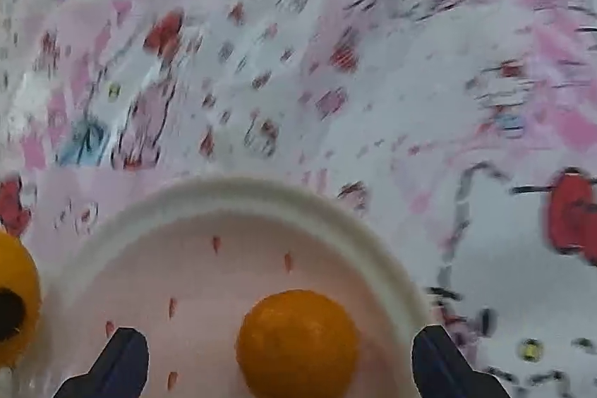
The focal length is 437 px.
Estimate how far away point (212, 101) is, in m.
0.224
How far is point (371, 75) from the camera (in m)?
0.194
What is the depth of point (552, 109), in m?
0.145
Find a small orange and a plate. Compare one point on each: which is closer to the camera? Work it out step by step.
Small orange: pixel (298, 352), depth ~ 13.2 cm
Plate: pixel (226, 192), depth ~ 18.4 cm
Compare the depths: 13.2 < 18.4
Closer: small orange
